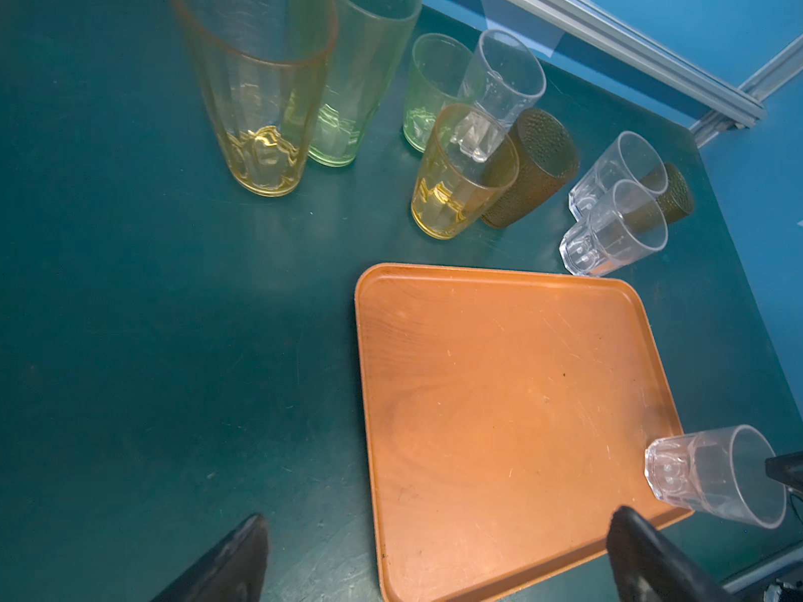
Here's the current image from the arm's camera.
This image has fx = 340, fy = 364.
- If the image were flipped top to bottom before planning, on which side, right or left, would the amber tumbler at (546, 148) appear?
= right
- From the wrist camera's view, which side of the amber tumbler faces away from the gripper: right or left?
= right
